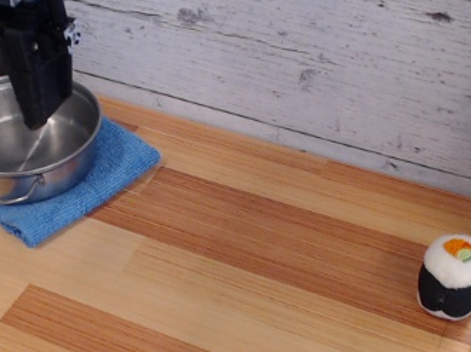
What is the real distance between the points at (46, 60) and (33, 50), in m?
0.01
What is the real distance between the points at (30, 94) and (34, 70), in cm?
1.3
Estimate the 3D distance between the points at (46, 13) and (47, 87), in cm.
4.1
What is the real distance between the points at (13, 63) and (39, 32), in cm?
1.6
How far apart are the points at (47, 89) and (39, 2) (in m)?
0.04
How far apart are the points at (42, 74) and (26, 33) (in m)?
0.02
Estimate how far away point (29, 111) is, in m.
0.35
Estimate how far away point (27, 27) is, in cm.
32.2
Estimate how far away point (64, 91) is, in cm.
36.7
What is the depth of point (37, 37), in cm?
32.8
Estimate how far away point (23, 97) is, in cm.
34.6
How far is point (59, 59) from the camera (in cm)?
35.5
